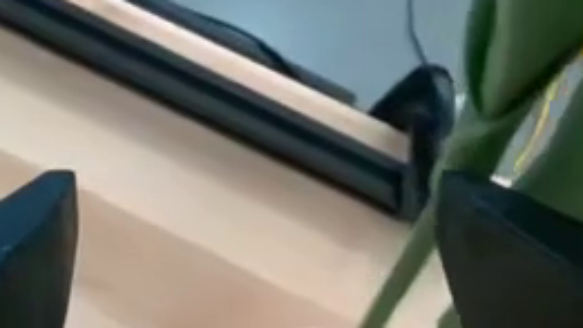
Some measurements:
1. For this photo, is the spot at pixel 269,141 or the spot at pixel 510,94 closer to the camera?
the spot at pixel 510,94
2. The spot at pixel 92,244 and the spot at pixel 313,59: which is further from the camera?
the spot at pixel 313,59
3. is the spot at pixel 365,164 closer than 20 cm to the camera
no
4. From the spot at pixel 21,119, how far is the spot at pixel 510,94?
26.2 cm
5. Let me know the depth of the spot at pixel 278,1.
137.1 cm
